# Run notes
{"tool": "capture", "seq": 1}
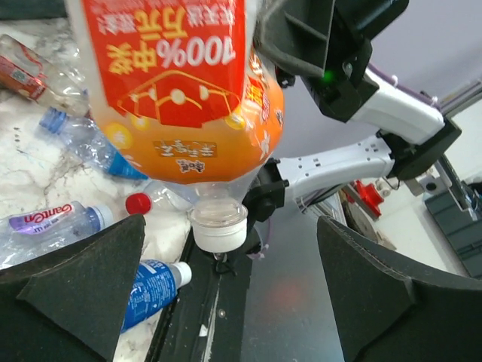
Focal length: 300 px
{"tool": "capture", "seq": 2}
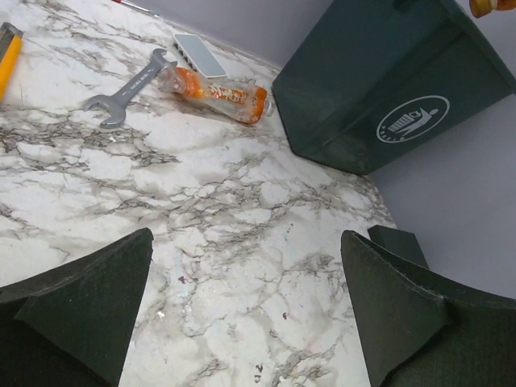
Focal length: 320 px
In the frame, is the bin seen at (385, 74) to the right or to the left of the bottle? right
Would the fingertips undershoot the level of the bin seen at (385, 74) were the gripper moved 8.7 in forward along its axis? yep
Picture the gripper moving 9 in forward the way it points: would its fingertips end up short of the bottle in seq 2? yep
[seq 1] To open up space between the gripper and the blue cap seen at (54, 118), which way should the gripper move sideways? right
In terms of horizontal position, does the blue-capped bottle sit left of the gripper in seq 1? yep
